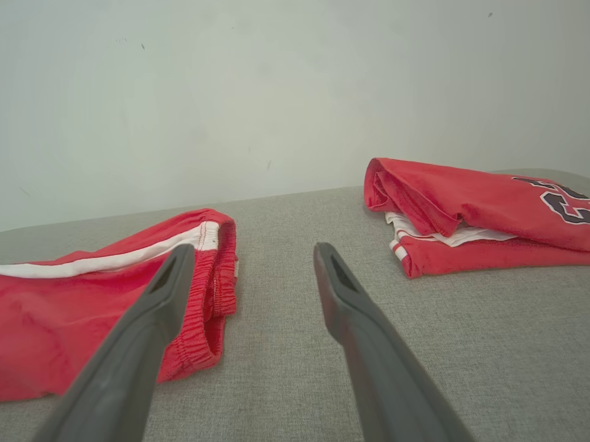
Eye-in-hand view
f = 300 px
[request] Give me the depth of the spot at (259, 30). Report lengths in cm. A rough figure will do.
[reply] The distance between the camera and the spot at (259, 30) comes out to 46 centimetres.
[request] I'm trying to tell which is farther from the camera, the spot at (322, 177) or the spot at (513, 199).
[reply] Of the two, the spot at (322, 177) and the spot at (513, 199), the farther is the spot at (322, 177).
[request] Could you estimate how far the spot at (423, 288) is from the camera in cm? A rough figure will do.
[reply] The scene depth at the spot at (423, 288) is 24 centimetres.
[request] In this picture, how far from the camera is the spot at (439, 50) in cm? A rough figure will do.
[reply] The camera is separated from the spot at (439, 50) by 48 centimetres.
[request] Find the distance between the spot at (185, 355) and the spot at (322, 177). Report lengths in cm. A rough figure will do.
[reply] The estimated distance from the spot at (322, 177) to the spot at (185, 355) is 46 centimetres.
